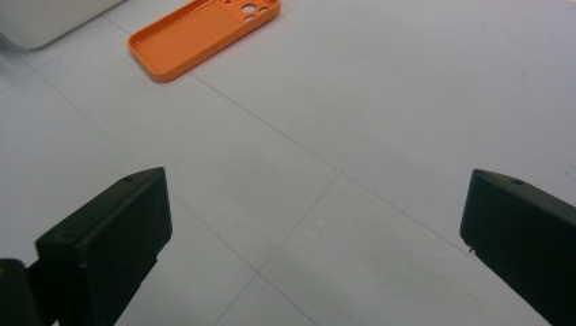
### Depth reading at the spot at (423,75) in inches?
10 in

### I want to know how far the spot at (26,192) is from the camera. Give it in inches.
9 in

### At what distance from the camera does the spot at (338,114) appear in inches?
10 in

